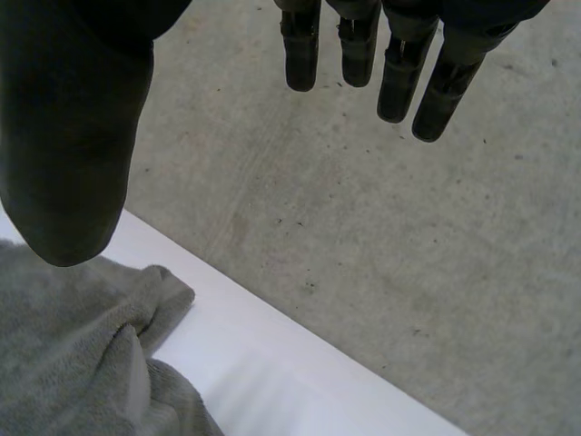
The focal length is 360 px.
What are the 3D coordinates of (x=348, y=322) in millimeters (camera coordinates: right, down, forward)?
(112, 197, 657)

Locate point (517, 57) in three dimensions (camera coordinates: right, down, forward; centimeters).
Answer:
(36.8, -25.1, 56.6)

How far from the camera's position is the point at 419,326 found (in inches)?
24.57

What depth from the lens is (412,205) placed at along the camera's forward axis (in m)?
0.618

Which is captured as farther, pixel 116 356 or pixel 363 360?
pixel 363 360

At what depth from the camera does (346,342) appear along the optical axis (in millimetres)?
660

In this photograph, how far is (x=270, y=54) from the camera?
0.676 meters

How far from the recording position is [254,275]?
2.306 feet

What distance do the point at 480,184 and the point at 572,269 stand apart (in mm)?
190

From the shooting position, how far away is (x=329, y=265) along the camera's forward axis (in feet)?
2.173

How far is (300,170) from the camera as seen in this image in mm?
669

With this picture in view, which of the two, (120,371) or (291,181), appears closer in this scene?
(120,371)

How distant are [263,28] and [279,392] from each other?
0.629 m

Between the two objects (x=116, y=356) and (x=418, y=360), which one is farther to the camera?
(x=418, y=360)

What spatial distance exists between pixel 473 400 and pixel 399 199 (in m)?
0.365

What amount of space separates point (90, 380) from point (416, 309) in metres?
0.511

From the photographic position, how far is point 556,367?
22.49 inches

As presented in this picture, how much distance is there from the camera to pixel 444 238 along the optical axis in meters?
0.607

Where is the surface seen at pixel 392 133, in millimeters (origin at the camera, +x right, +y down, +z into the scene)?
(183, -141, 622)

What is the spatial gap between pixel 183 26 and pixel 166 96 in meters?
0.144

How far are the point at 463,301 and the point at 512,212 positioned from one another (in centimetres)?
16.7
